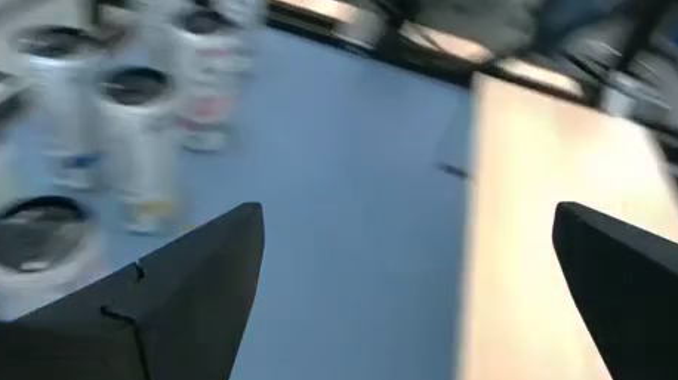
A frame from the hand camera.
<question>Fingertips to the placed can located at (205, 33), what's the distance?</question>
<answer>0.434 meters, roughly.</answer>
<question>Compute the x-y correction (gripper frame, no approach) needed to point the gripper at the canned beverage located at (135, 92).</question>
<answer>It's 0.200 meters left and 0.040 meters down.</answer>
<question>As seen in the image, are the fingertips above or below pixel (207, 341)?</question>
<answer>In the image, the fingertips are above pixel (207, 341).</answer>
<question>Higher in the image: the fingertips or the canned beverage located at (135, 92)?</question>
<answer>The canned beverage located at (135, 92) is higher in the image.</answer>
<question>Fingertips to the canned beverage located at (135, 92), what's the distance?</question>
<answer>0.349 meters, roughly.</answer>
